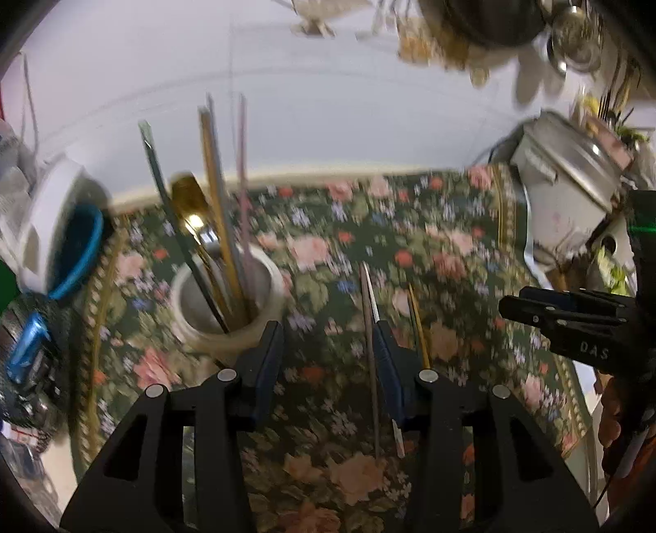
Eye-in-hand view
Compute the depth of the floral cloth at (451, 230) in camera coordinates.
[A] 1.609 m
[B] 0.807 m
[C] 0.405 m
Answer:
[C] 0.405 m
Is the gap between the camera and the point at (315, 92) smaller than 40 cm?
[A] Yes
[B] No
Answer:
[A] Yes
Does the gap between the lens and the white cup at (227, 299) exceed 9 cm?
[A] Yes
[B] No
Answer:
[A] Yes
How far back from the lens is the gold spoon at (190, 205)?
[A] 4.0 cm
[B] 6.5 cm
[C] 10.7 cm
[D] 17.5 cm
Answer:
[D] 17.5 cm
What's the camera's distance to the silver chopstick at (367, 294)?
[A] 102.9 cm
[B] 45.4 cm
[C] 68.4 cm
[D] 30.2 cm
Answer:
[D] 30.2 cm
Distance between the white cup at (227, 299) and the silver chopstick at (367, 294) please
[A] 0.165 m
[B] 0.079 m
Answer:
[A] 0.165 m
